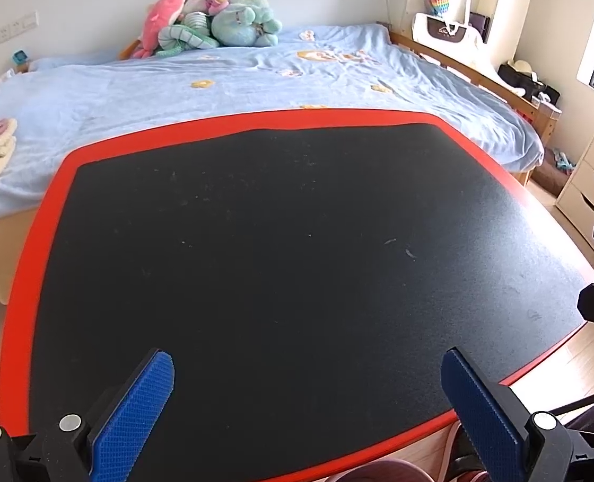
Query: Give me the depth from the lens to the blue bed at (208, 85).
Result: around 819 millimeters
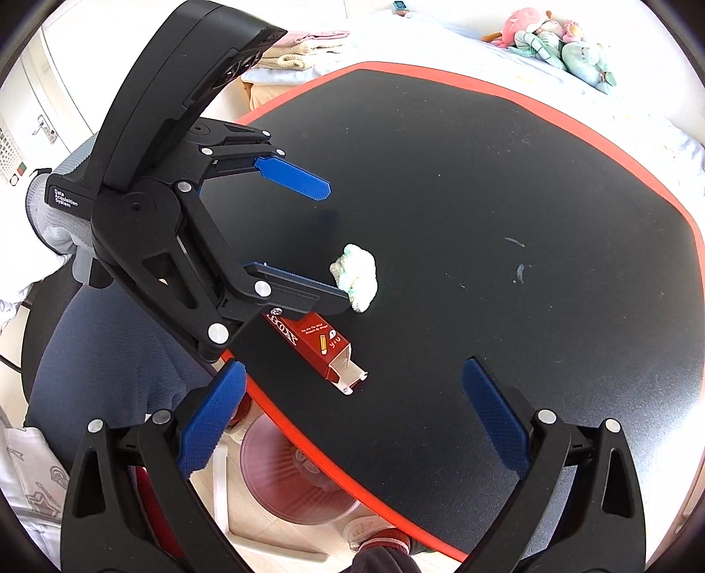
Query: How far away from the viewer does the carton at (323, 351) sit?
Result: around 134 millimeters
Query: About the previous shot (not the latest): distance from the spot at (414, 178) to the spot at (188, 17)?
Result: around 1218 millimeters
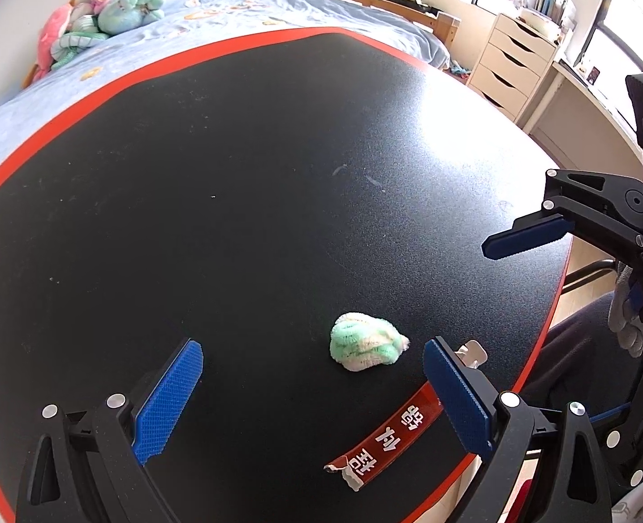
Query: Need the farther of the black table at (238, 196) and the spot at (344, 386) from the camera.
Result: the black table at (238, 196)
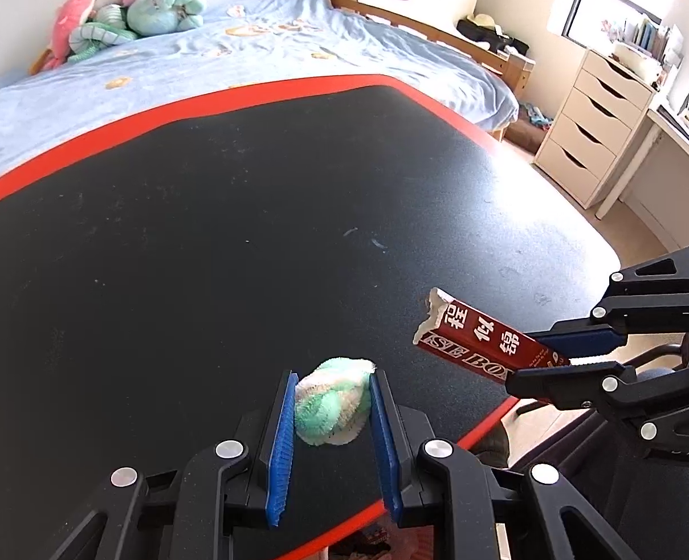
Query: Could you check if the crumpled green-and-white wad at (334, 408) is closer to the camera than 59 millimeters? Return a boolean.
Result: false
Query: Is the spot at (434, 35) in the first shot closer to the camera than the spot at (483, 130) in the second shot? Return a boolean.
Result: false
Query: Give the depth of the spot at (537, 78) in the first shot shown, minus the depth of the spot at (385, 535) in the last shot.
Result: 1056 millimeters
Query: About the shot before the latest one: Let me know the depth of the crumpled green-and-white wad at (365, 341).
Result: around 110 millimeters
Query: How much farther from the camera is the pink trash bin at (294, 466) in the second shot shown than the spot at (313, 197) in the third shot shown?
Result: 310 millimeters
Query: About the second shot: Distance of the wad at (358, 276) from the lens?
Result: around 153 millimeters
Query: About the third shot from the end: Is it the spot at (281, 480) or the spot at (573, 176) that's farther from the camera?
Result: the spot at (281, 480)
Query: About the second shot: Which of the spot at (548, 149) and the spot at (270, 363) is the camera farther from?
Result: the spot at (548, 149)
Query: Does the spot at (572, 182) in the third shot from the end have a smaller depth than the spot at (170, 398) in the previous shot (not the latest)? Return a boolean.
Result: false
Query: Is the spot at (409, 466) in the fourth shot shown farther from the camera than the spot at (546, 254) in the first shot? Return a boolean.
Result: false
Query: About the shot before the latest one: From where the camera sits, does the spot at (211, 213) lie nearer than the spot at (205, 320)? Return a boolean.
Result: false
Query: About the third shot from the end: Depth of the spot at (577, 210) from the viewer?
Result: around 170 millimeters
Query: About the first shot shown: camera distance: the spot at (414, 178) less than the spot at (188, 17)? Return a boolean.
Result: true
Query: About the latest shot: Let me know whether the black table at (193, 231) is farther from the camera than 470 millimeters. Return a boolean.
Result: false
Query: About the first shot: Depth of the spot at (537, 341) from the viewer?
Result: around 251 millimeters
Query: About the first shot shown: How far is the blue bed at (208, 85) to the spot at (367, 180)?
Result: around 642 millimeters
